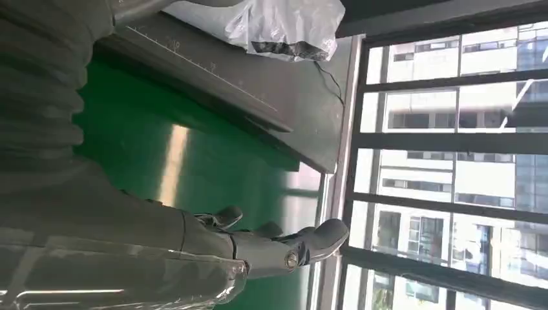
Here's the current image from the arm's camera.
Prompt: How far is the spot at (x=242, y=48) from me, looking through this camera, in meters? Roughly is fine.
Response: 0.35 m

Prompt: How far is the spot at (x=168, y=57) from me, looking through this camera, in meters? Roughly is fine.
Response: 0.26 m

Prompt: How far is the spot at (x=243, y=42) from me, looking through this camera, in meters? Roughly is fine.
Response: 0.31 m

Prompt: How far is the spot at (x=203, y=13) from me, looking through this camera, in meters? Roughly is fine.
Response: 0.26 m

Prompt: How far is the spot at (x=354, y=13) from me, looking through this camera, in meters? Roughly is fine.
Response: 0.39 m

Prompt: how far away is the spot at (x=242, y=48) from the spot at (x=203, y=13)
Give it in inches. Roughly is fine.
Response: 4 in

